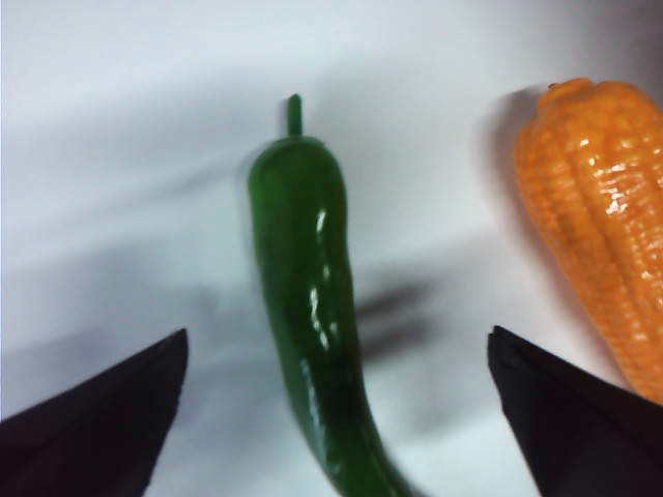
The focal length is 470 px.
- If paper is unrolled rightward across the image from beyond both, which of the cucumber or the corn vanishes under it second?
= the corn
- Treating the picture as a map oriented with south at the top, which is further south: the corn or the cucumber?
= the corn
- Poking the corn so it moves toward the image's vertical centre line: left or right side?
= right
